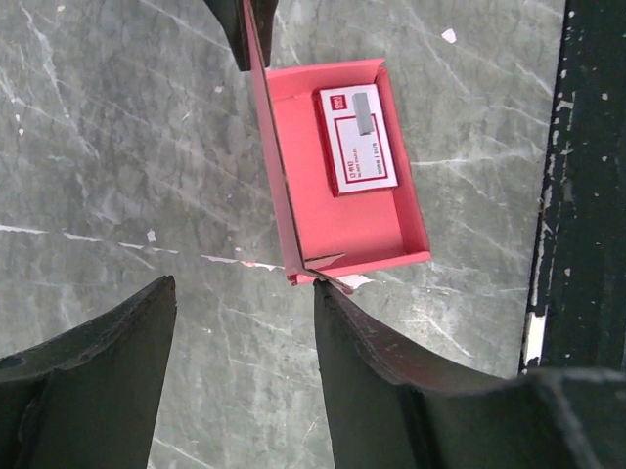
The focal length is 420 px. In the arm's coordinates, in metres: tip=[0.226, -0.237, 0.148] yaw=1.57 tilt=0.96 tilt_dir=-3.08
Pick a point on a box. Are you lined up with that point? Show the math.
Box: pixel (343, 239)
Going straight down, the gripper lands at: (268, 277)
Offset right in the picture ≈ 0.048 m
Offset up in the picture ≈ 0.025 m
Picture right, in the arm's axes = (cos(yaw), sin(yaw)) = (cos(1.57), sin(1.57)) = (0.001, 1.000)
Picture up, in the arm's axes = (-sin(yaw), cos(yaw)) = (-1.000, 0.001)
Move = offset right × picture right + offset up × picture up = 0.048 × (0.001, 1.000) + 0.025 × (-1.000, 0.001) = (-0.025, 0.048) m
Goal = tip + move = (0.226, -0.237) + (-0.025, 0.048) = (0.201, -0.189) m
Distance to move = √((-0.025)² + 0.048²) = 0.054 m
Lined up (within 0.02 m)? 0.054 ≥ 0.02, so no
